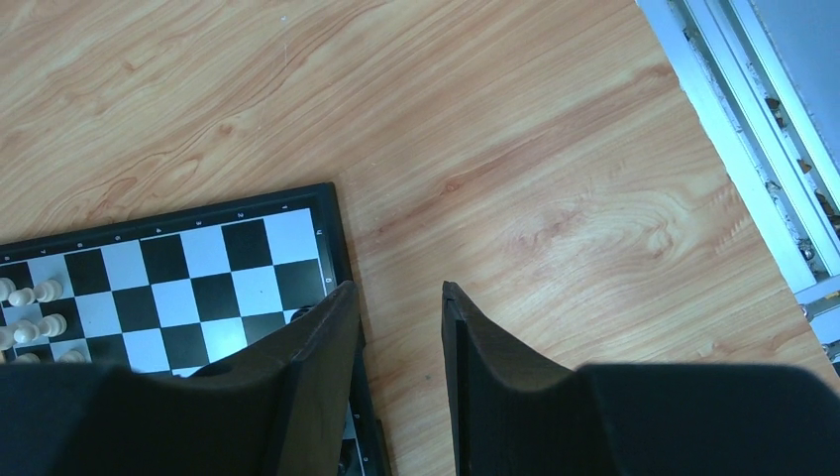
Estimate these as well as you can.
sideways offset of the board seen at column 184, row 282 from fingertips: Left 15.4 centimetres
